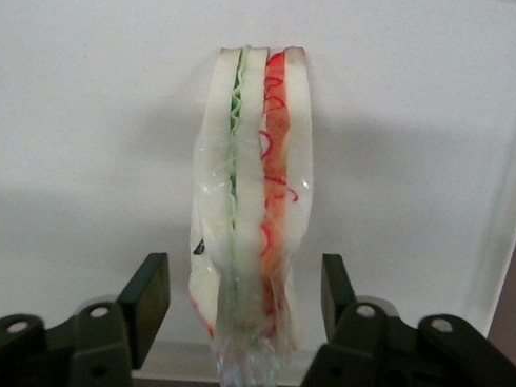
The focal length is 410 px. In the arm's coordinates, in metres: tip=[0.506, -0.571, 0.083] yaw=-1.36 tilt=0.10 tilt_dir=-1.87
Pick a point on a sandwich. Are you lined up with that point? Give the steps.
Sandwich: at (253, 197)
Where the gripper would land: (247, 270)
Offset right in the image ≈ 0.004 m
Offset up in the image ≈ 0.027 m
Image right, in the arm's axes = (cos(yaw), sin(yaw)) = (cos(-1.36), sin(-1.36)) = (0.209, -0.978)
Image up, in the arm's axes = (-sin(yaw), cos(yaw)) = (0.978, 0.209)
Move = offset right * image right + offset up * image up = 0.004 * (0.209, -0.978) + 0.027 * (0.978, 0.209) = (0.027, 0.002) m
Target = tip + move = (0.506, -0.571) + (0.027, 0.002) = (0.533, -0.569) m
Length of the move = sqrt(0.027^2 + 0.002^2) = 0.027 m
Lined up (within 0.02 m)? 0.027 >= 0.02, so no
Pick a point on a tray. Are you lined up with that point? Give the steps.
Tray: at (65, 38)
Where the gripper would land: (247, 270)
Offset right in the image ≈ -0.091 m
Offset up in the image ≈ 0.093 m
Image right, in the arm's axes = (cos(yaw), sin(yaw)) = (cos(-1.36), sin(-1.36)) = (0.209, -0.978)
Image up, in the arm's axes = (-sin(yaw), cos(yaw)) = (0.978, 0.209)
Move = offset right * image right + offset up * image up = -0.091 * (0.209, -0.978) + 0.093 * (0.978, 0.209) = (0.072, 0.108) m
Target = tip + move = (0.506, -0.571) + (0.072, 0.108) = (0.578, -0.463) m
Length of the move = sqrt(0.072^2 + 0.108^2) = 0.130 m
Lined up (within 0.02 m)? 0.130 >= 0.02, so no
